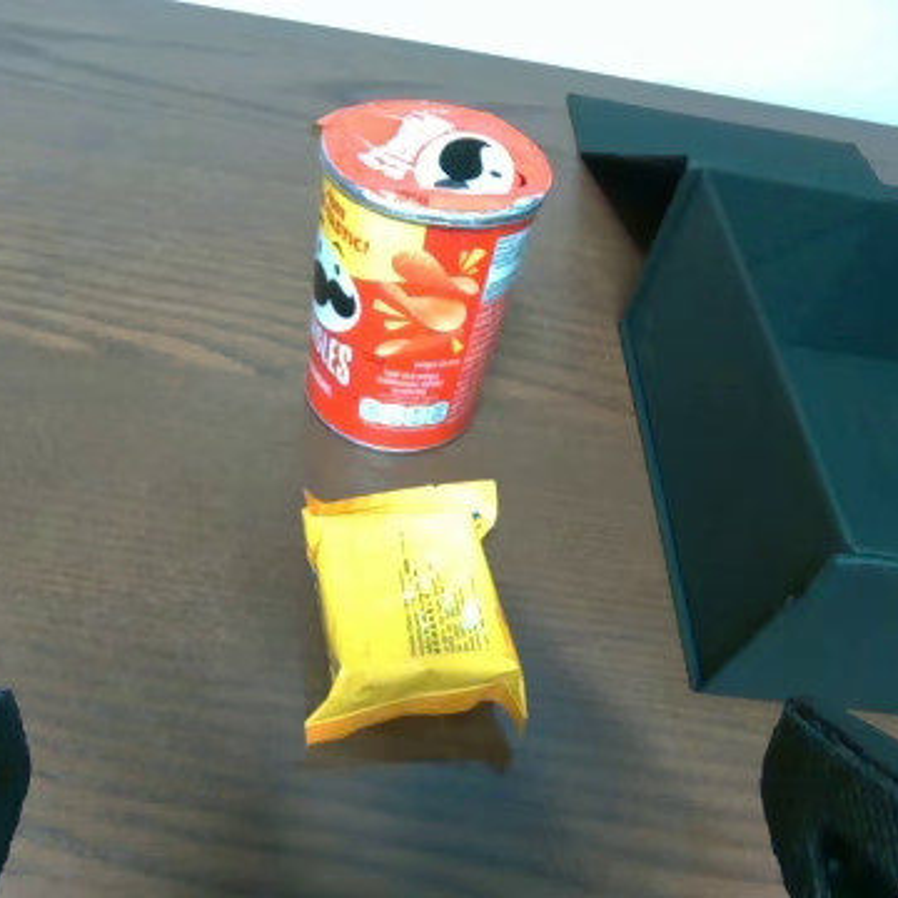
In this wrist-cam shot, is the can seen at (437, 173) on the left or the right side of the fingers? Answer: right
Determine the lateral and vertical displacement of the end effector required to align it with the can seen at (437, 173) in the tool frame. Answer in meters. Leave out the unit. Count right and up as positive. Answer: (0.014, 0.040)
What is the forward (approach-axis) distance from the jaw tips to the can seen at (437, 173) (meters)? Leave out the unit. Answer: 0.181
